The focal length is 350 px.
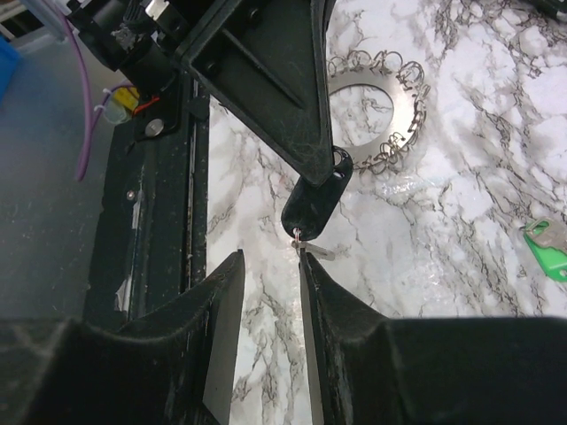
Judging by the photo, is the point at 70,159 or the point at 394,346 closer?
the point at 394,346

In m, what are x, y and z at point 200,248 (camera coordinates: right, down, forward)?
(-0.092, 0.037, 0.376)

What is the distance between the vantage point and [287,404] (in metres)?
0.280

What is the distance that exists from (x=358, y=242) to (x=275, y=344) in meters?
0.117

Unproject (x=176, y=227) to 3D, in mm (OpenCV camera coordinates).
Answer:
(-124, 15, 396)

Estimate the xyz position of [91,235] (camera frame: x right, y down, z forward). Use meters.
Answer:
(-0.242, 0.026, 0.431)

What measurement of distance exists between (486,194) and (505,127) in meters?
0.073

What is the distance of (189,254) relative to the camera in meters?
0.380

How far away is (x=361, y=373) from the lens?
4.4 centimetres

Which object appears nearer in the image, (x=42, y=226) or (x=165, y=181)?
(x=165, y=181)

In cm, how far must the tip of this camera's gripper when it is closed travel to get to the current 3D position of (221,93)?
7.7

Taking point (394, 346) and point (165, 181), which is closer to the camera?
point (394, 346)

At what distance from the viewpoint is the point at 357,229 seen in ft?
1.060

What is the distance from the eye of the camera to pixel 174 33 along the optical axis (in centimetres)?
14.5

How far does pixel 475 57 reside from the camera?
360 millimetres

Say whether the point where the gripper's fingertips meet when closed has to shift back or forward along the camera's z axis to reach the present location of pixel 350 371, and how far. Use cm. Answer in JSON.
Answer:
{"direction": "back", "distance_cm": 9.9}

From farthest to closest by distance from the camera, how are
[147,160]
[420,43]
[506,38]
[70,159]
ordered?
[70,159], [147,160], [420,43], [506,38]

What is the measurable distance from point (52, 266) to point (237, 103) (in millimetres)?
402

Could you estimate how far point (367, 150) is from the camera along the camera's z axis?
1.156ft

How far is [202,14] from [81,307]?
1.183 ft

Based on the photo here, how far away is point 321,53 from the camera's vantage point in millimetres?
153

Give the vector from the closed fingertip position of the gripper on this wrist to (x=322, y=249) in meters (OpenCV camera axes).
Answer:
(0.038, 0.012, 0.164)

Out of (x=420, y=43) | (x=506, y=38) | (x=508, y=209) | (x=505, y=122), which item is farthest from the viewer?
(x=420, y=43)

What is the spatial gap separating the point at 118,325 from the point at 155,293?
5.0 cm

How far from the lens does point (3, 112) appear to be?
644 mm

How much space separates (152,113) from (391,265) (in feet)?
1.249

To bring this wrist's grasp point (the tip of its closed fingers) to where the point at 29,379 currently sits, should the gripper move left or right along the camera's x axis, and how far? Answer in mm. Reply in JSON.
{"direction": "left", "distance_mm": 17}
